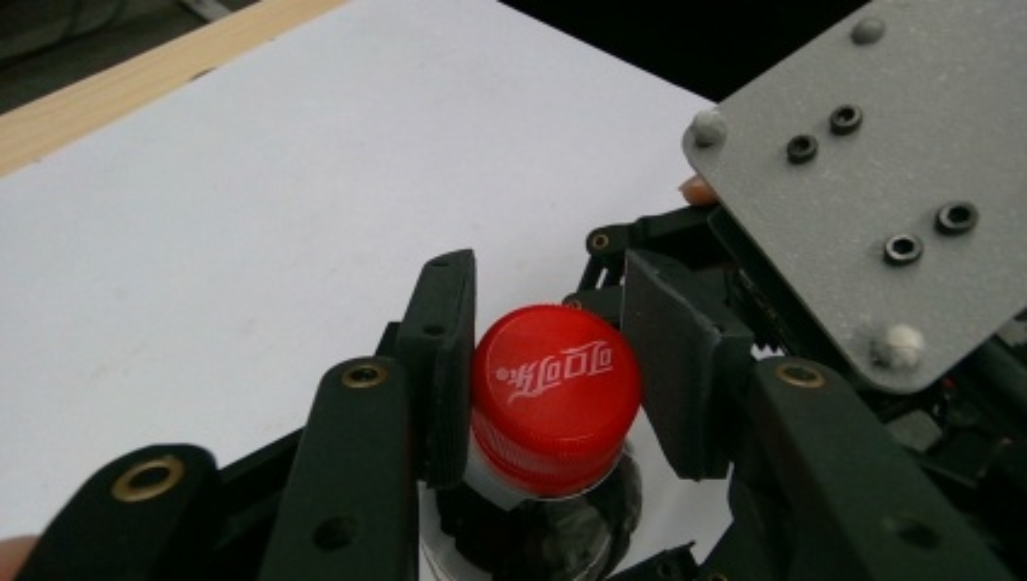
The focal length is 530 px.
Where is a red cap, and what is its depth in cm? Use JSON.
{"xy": [555, 390], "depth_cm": 10.1}
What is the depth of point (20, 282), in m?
0.298
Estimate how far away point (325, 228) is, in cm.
33.9
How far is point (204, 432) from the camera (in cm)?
26.6
